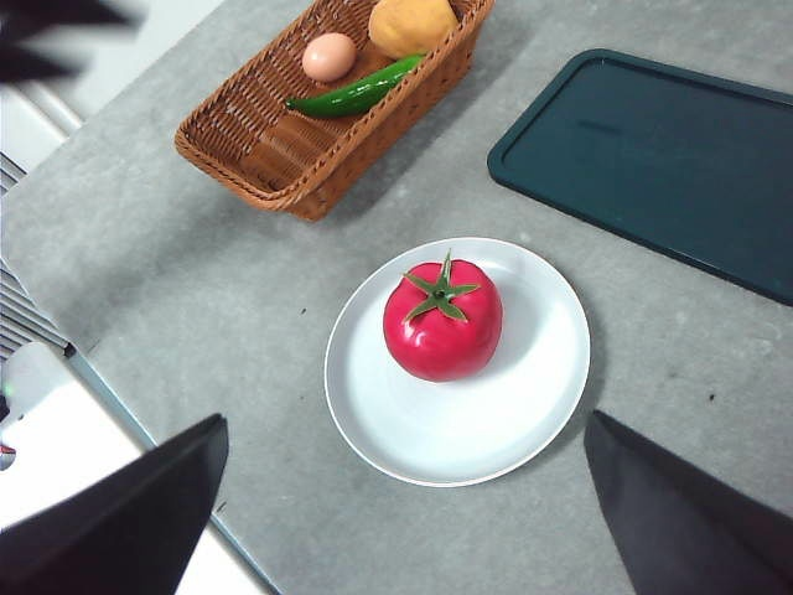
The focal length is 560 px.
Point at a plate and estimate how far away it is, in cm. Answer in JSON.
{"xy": [496, 420], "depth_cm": 36.4}
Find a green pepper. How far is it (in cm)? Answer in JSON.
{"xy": [358, 88], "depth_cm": 52.7}
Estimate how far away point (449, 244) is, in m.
0.432
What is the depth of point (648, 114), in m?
0.450
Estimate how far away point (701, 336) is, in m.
0.353
